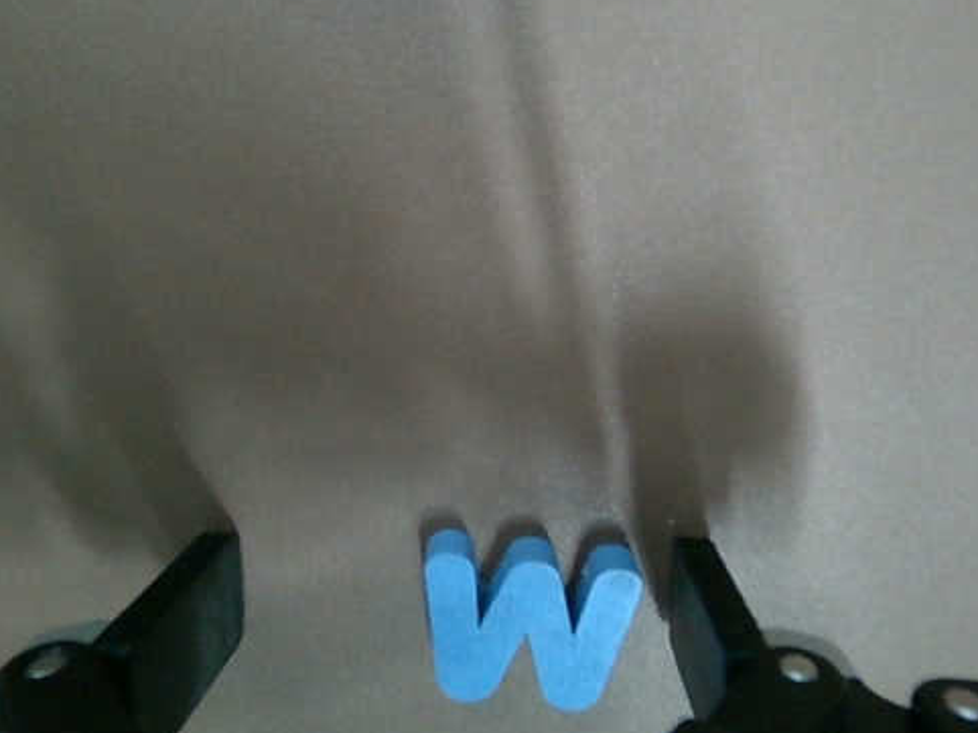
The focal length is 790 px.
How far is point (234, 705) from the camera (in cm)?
15.2
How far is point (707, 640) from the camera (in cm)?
12.3
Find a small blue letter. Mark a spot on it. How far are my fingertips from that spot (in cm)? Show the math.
Where the fingertips would meet: pixel (456, 582), depth ≈ 16.4 cm
Small blue letter: pixel (479, 620), depth ≈ 14.1 cm
Ahead = object depth − fingertip depth = 14.1 − 16.4 = -2.3 cm
Right of the fingertips ≈ 0.6 cm
Down from the fingertips ≈ -0.2 cm
Distance = √(ahead² + right² + down²) = √((-2.3)² + 0.6² + (-0.2)²) = 2.4 cm
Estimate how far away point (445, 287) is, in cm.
13.0
